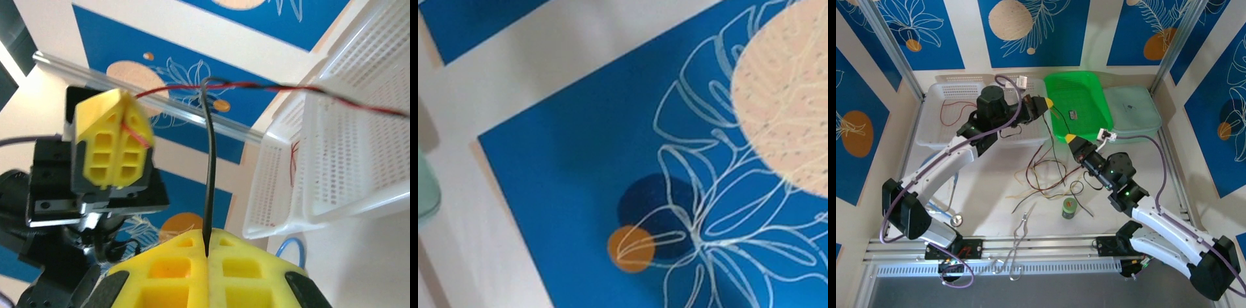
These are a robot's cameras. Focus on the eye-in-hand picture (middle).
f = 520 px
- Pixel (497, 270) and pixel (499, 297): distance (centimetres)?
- Straight line: 3.8 cm.
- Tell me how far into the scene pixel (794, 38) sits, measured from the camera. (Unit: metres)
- It's about 0.640 m away.
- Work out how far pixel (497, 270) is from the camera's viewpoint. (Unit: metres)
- Estimated at 0.702 m.
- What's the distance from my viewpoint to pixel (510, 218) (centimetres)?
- It's 69.9 cm away.
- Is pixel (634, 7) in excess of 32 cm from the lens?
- yes
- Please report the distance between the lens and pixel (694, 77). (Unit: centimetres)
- The depth is 65.8 cm.
